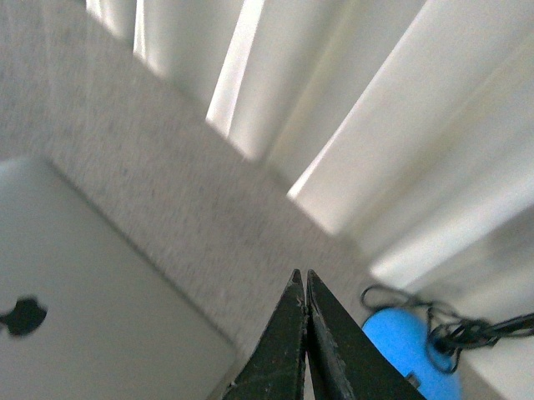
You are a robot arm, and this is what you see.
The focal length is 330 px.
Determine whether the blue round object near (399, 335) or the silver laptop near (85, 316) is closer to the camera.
silver laptop
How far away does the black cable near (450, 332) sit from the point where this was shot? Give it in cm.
38.4
